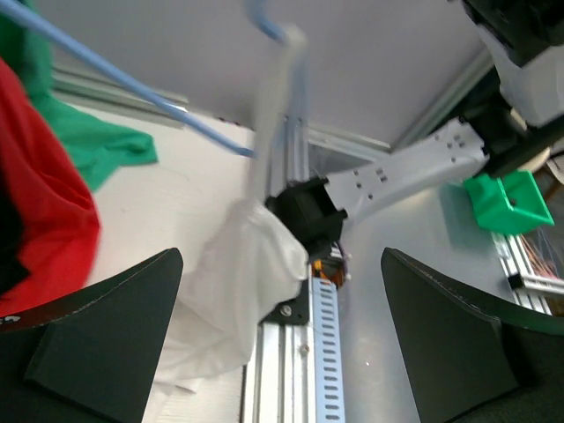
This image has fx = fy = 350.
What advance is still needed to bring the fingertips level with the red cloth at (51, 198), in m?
Roughly 0.140 m.
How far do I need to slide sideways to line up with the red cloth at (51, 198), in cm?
Left 22.3 cm.
